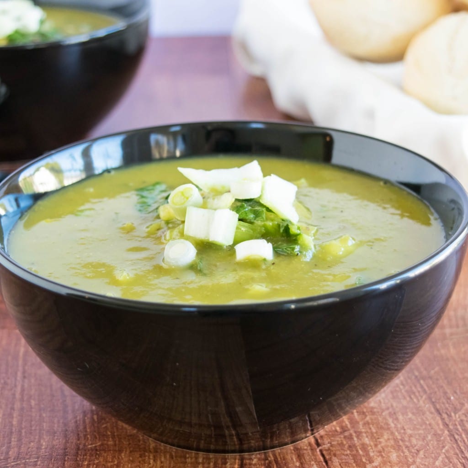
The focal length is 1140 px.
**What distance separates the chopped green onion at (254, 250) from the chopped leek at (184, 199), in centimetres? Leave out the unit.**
3.6

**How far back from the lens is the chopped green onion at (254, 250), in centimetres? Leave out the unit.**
33.4

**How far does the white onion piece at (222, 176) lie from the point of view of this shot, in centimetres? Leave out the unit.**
36.8

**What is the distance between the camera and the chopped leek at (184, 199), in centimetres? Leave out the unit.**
35.8

